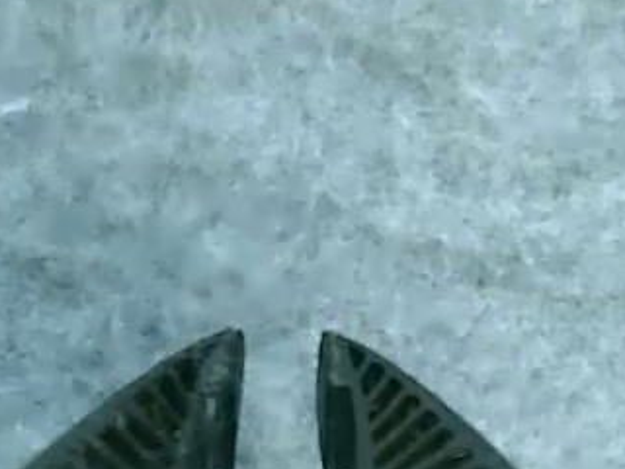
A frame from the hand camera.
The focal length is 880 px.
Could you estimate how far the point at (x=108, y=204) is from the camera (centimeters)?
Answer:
13.4
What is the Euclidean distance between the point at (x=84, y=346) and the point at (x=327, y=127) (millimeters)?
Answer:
49
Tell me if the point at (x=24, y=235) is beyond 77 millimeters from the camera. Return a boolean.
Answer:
true
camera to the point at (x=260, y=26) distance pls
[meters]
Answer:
0.137
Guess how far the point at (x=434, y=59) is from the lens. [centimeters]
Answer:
13.7
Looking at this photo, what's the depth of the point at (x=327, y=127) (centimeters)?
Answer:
13.6
